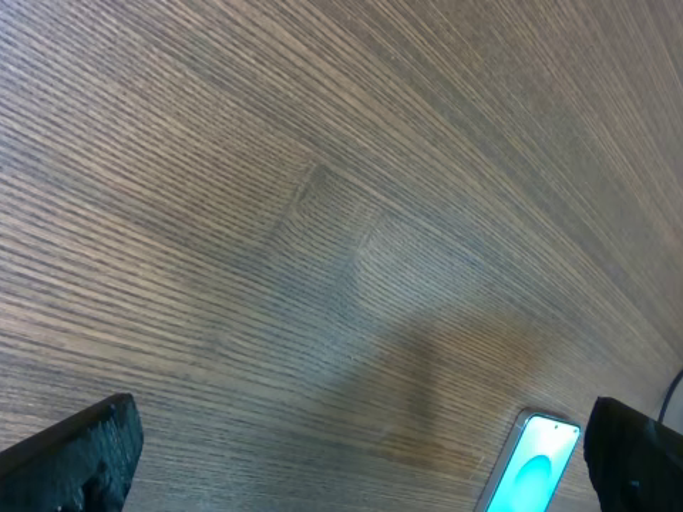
How distant is the phone from the gripper fingertips (inches)? Just the number. 9.7
